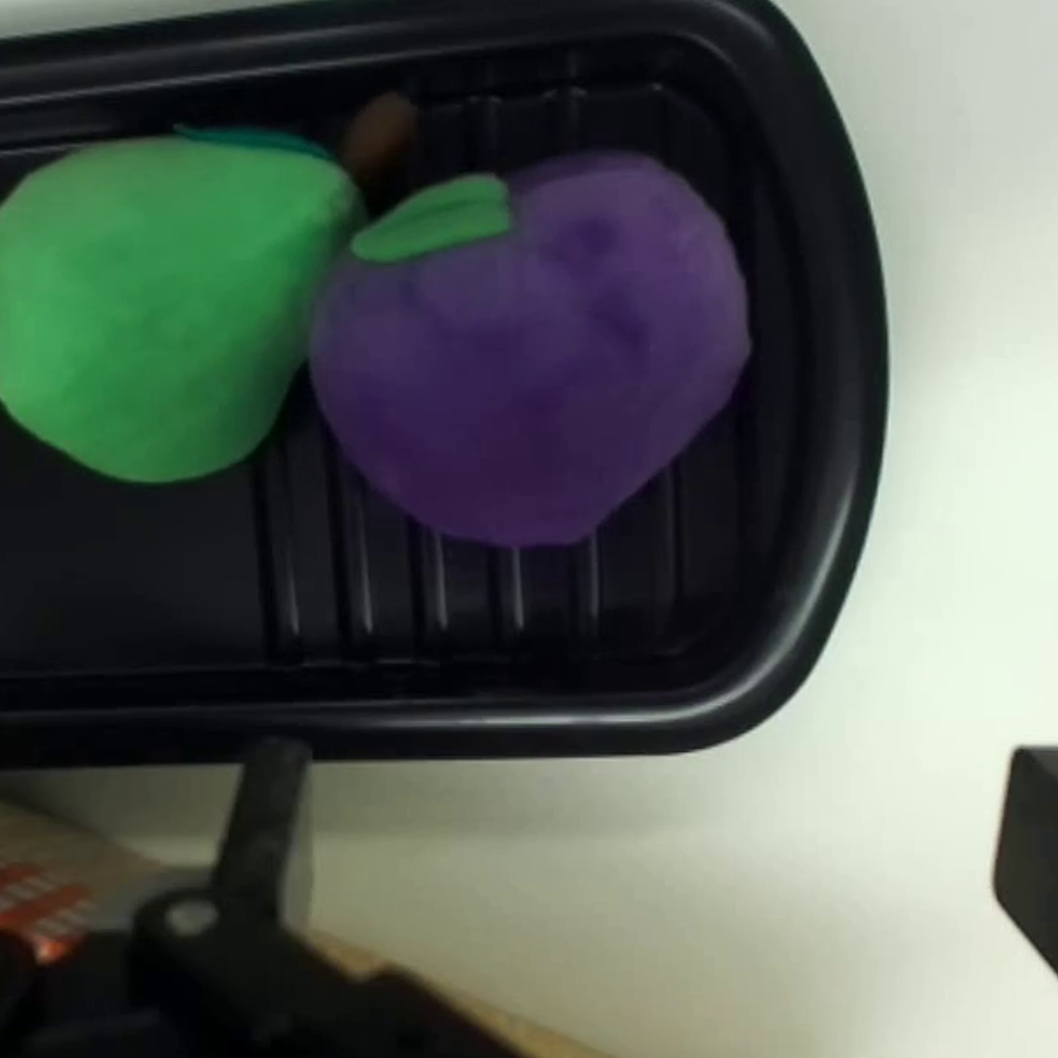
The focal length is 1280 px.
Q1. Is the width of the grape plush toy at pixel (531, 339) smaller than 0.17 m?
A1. Yes

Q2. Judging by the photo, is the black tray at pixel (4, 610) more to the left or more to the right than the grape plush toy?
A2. Left

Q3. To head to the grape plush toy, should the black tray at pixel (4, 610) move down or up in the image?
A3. Up

